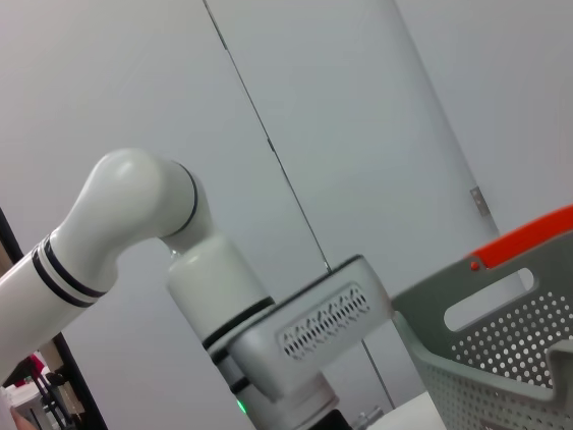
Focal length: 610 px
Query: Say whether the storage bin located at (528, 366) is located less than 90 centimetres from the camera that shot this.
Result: yes
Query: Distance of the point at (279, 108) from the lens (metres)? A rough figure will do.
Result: 0.96 metres
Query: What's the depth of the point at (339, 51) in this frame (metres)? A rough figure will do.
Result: 0.96 metres
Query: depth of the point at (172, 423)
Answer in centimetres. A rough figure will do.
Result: 97 centimetres
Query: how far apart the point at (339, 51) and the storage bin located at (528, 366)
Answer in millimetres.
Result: 548 millimetres
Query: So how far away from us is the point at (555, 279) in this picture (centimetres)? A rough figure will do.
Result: 64 centimetres
